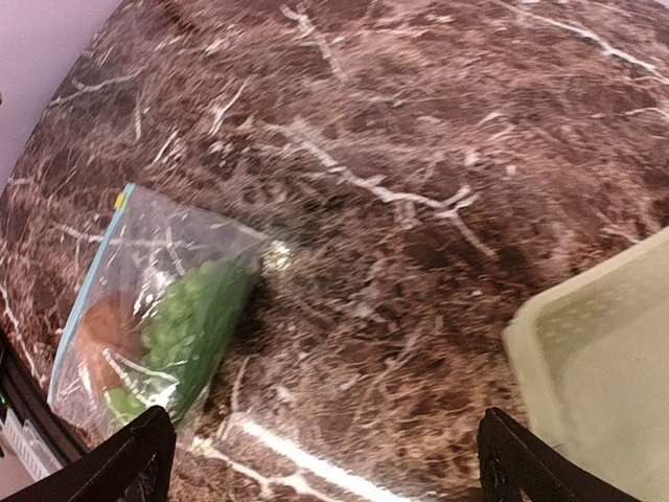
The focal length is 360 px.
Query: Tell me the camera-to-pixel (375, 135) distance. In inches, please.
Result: 10.7 inches
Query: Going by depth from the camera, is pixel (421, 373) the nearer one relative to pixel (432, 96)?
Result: yes
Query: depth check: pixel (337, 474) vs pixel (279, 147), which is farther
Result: pixel (279, 147)
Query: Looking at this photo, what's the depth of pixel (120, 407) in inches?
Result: 8.2 inches
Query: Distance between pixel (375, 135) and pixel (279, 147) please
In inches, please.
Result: 3.2 inches
